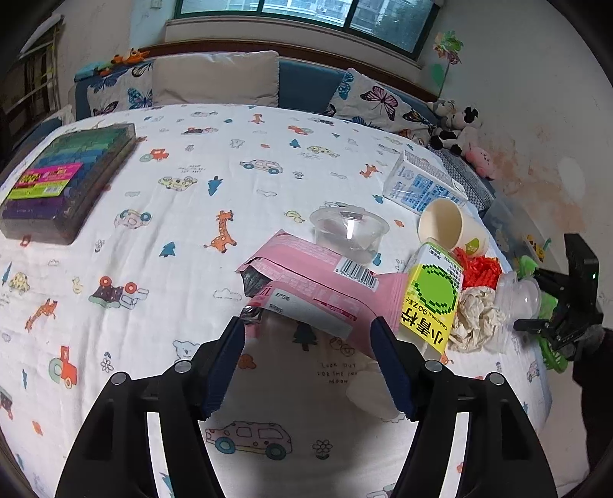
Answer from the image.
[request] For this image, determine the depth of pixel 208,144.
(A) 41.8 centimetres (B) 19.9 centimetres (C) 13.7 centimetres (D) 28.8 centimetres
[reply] D
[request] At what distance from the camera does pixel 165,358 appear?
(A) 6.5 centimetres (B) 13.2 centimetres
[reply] B
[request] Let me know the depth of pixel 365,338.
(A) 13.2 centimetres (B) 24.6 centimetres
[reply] A
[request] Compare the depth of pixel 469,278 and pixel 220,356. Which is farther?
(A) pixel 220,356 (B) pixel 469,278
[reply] B
